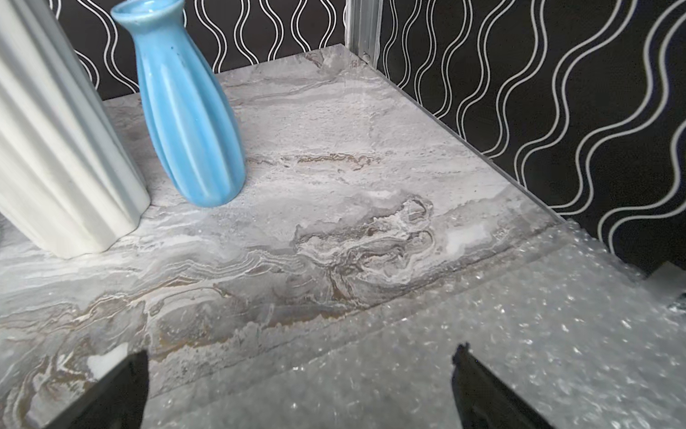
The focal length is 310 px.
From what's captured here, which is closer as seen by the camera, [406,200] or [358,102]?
[406,200]

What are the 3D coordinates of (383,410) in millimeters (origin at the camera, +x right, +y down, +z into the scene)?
(18, 85, 150)

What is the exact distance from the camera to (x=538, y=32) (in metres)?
0.24

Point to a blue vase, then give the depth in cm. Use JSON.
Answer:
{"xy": [184, 112], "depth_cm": 16.8}

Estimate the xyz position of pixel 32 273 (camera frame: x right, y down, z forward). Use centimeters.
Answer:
(-21.6, 3.8, 18.8)

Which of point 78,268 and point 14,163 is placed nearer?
point 14,163

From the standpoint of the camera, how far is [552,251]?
0.21m

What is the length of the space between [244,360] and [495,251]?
16.7 centimetres

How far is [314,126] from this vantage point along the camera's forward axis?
30.5 centimetres

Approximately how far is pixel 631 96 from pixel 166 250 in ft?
1.01

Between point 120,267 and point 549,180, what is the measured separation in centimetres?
33.0

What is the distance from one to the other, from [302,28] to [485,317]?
1.354 feet

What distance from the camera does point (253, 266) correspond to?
198 millimetres

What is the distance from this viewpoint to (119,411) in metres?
0.08

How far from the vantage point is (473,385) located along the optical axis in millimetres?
91

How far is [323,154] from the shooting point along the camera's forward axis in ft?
0.91

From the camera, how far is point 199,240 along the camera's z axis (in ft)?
0.69
